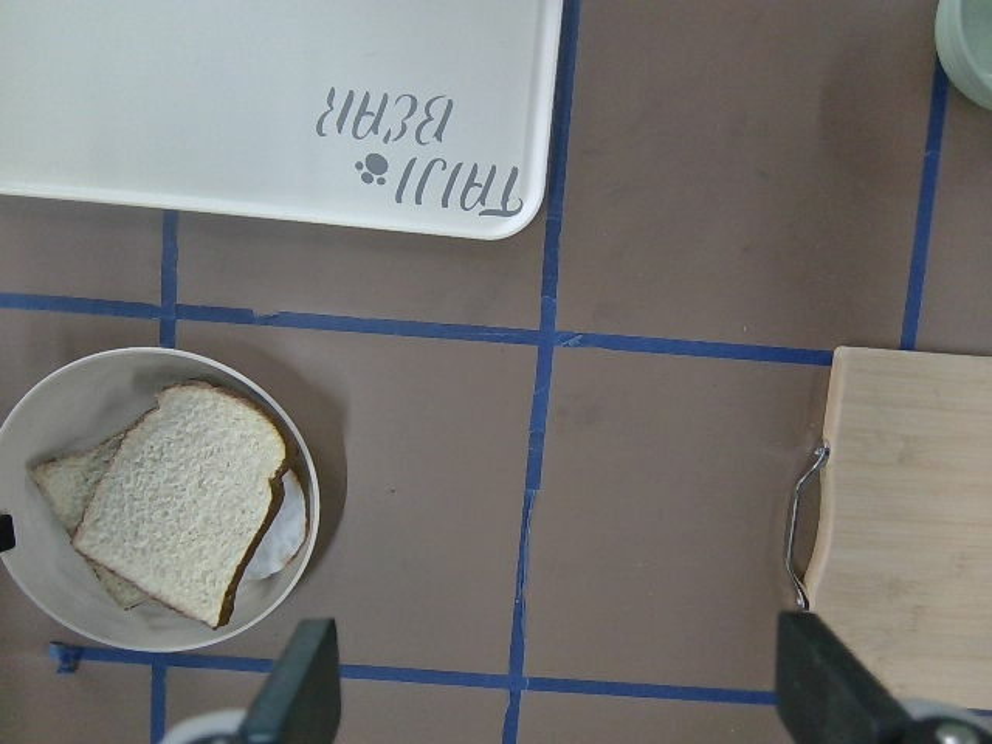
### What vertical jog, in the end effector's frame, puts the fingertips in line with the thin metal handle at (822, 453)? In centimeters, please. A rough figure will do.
3 down

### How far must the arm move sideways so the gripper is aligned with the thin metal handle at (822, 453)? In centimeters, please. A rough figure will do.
20 to the right

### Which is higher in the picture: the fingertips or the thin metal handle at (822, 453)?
the thin metal handle at (822, 453)

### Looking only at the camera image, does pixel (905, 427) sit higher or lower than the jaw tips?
higher

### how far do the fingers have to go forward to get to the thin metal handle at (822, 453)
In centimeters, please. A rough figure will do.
31

